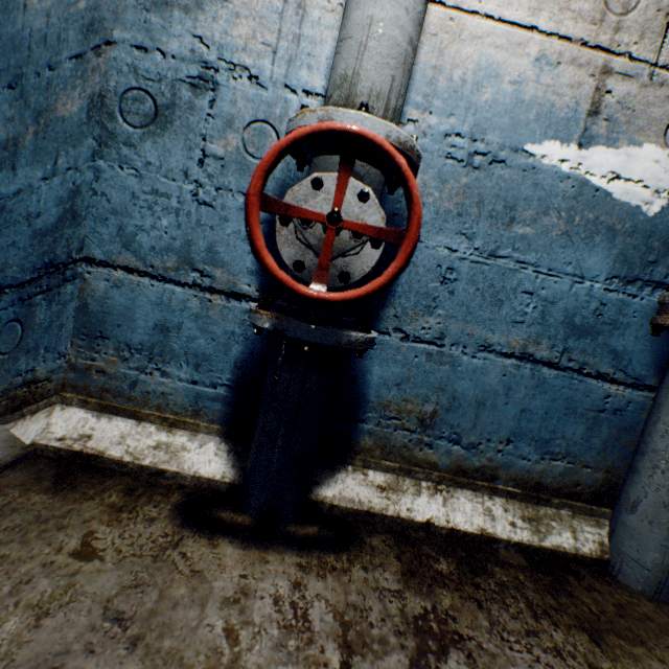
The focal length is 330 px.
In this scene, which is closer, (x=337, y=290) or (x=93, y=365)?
(x=337, y=290)

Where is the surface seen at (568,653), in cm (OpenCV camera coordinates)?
(56, 76, 80)

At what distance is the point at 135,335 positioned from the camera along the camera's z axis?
3.61 ft

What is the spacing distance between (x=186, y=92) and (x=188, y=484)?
1212 millimetres

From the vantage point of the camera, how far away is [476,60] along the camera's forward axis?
1.01m

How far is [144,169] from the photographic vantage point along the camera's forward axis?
40.7 inches

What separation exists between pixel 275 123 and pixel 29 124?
740 mm

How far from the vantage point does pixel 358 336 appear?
0.88 meters

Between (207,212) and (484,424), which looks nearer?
(207,212)

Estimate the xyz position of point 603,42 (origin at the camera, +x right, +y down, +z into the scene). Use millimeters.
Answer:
(815, -885, 1013)

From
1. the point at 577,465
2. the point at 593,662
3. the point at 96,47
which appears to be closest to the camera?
the point at 593,662

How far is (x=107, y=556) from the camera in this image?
2.51 ft

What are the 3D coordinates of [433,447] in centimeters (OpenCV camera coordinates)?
(35, 40, 118)

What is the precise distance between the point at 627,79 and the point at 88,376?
6.42ft

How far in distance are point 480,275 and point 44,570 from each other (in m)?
1.35

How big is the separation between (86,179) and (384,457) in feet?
4.33

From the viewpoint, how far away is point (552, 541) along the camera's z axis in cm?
114

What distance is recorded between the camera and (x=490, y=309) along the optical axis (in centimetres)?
111

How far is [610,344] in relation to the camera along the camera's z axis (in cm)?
114

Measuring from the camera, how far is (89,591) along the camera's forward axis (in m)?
0.68

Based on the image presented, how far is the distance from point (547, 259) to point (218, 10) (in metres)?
1.26

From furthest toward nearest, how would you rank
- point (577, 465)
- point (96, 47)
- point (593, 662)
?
1. point (577, 465)
2. point (96, 47)
3. point (593, 662)

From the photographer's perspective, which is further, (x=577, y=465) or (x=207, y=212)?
(x=577, y=465)
